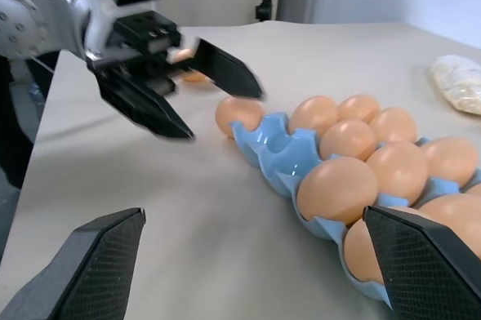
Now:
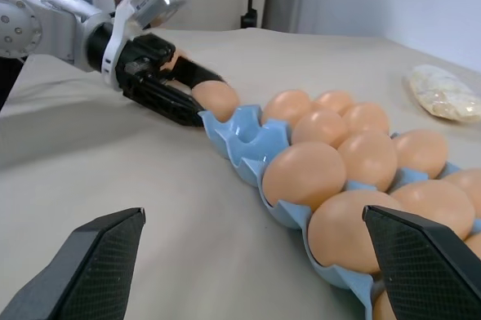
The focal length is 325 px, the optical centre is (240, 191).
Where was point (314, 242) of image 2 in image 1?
[351, 259]
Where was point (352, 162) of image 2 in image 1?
[383, 175]
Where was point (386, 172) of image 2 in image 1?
[416, 183]
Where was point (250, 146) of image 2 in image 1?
[280, 156]
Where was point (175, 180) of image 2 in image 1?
[209, 192]
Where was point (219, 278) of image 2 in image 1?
[260, 291]
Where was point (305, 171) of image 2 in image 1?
[338, 187]
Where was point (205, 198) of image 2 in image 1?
[240, 210]
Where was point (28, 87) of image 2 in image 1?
[61, 100]
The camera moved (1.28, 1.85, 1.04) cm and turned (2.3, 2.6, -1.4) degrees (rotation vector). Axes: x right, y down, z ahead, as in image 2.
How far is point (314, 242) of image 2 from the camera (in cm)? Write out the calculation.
Same point in image 1: (351, 259)
Lens distortion: small
Corrected for the turn = (351, 259) rotated by (-2.3, -2.6, 1.4) degrees = (334, 274)
Disparity in y = 274 - 242 = 32 px
Pixels from centre = 274 - 191 = 83 px
Depth = (focal length · move down - pixels from centre · move ahead) / disparity = (325 · 1.85 - 83 · 1.04) / 32 = (601.25 - 86.32) / 32 = 514.93 / 32 = 16.1 cm
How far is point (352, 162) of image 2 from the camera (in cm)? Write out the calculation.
Same point in image 1: (383, 175)
Lens distortion: small
Corrected for the turn = (383, 175) rotated by (-2.3, -2.6, 1.4) degrees = (366, 191)
Disparity in y = 191 - 162 = 29 px
Pixels from centre = 191 - 191 = 0 px
Depth = (focal length · move down - pixels from centre · move ahead) / disparity = (325 · 1.85 - 0 · 1.04) / 29 = (601.25 - 0) / 29 = 601.25 / 29 = 20.7 cm
